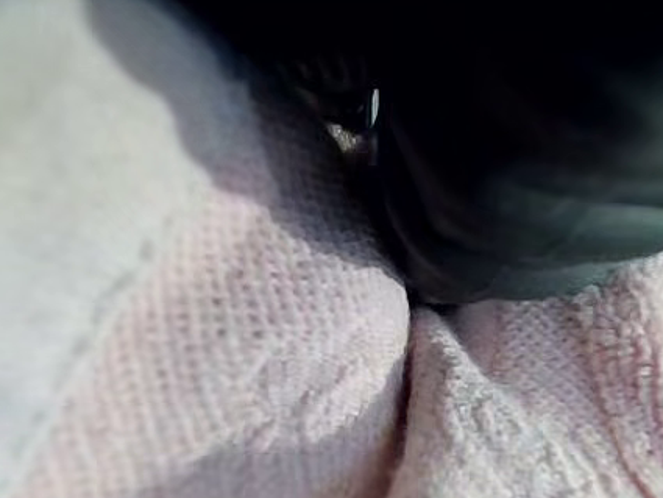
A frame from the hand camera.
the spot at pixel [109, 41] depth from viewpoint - 7.9 centimeters
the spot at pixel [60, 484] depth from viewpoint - 7.6 centimeters
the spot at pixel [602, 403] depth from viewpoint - 6.1 centimeters
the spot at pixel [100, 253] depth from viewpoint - 8.0 centimeters
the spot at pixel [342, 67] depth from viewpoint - 7.7 centimeters
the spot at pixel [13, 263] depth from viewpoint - 7.5 centimeters
